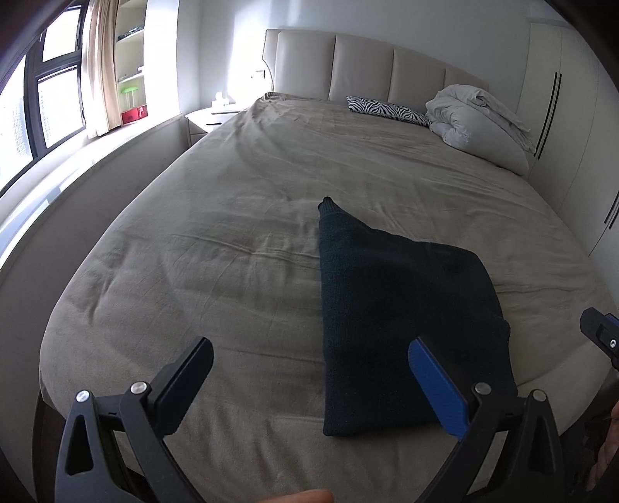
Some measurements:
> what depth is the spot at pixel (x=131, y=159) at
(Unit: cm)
94.3 centimeters from the camera.
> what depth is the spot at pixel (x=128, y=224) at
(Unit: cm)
30.0 centimeters from the camera.
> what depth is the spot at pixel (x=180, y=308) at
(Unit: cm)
21.3 centimeters from the camera.
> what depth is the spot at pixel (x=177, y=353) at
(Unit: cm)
18.1 centimeters from the camera.
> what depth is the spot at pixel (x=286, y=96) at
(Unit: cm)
138.0 centimeters from the camera.
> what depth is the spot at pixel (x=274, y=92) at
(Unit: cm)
137.9 centimeters from the camera.
